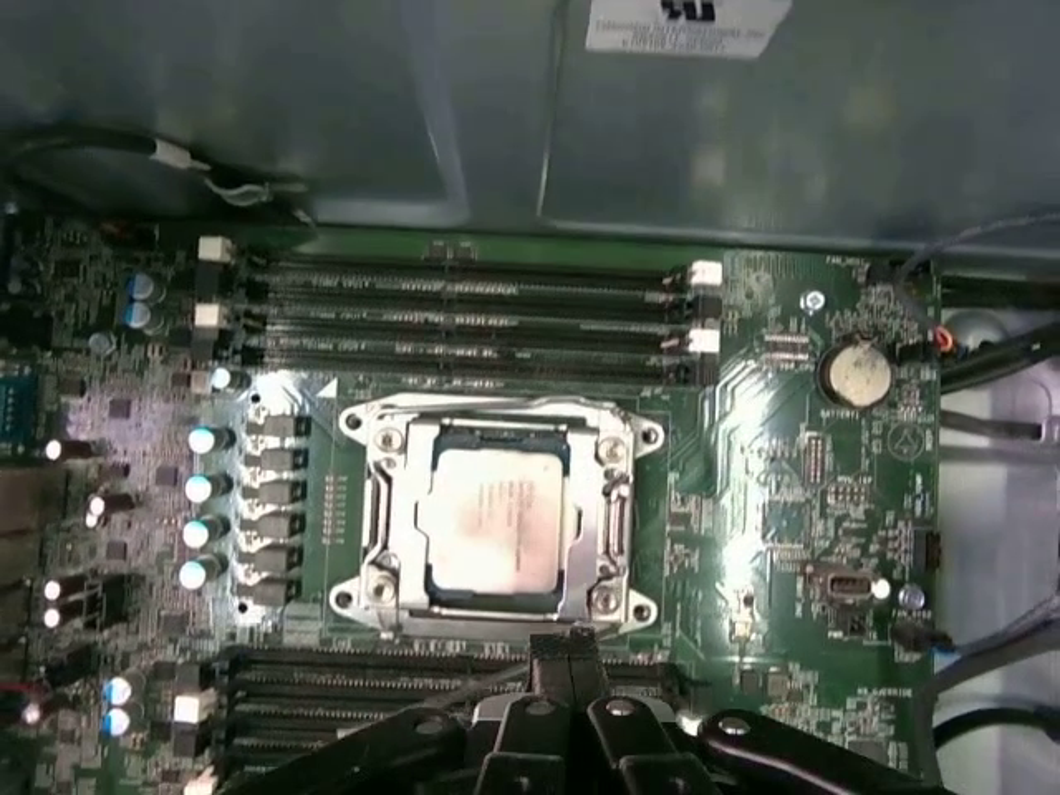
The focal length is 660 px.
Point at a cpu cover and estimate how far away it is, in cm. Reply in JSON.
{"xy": [385, 499], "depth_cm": 20.3}
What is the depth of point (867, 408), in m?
0.213
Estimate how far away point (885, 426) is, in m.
0.213
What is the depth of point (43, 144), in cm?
15.1
